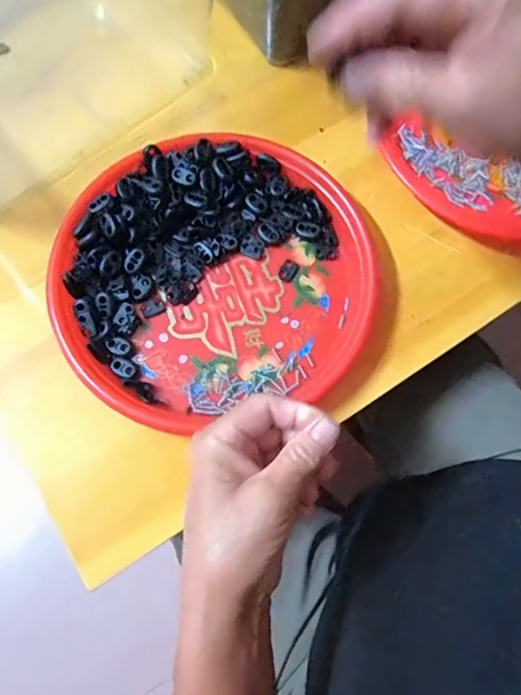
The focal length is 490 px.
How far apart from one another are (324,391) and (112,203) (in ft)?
0.709

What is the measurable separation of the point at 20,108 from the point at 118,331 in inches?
9.49

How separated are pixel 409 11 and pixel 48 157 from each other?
0.339 metres

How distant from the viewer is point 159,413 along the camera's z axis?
336mm

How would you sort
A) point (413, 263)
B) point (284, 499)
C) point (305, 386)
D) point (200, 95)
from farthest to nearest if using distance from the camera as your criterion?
1. point (200, 95)
2. point (413, 263)
3. point (305, 386)
4. point (284, 499)

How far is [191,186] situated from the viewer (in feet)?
1.272

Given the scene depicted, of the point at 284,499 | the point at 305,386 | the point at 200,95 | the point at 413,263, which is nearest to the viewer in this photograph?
the point at 284,499

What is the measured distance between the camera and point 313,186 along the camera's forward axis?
0.396 m

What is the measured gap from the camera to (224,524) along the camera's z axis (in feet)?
0.749

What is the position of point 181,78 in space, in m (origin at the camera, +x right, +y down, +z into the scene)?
(-0.072, -0.247, 0.454)

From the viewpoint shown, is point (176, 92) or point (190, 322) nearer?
point (190, 322)

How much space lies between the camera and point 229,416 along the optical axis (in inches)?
10.25

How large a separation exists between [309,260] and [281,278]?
1.10 inches

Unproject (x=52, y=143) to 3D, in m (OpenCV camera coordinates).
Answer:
(-0.183, -0.179, 0.434)

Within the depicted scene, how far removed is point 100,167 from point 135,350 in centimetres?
17.8

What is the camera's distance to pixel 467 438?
43.7cm

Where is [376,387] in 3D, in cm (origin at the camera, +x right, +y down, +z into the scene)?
(9.3, 3.2, 39.4)

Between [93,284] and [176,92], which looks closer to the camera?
[93,284]

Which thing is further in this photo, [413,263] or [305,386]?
[413,263]

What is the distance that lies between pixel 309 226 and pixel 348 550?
274 mm

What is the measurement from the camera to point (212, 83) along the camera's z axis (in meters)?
0.453

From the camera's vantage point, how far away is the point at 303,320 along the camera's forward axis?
37.9 cm

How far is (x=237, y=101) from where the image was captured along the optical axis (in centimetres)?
45.2
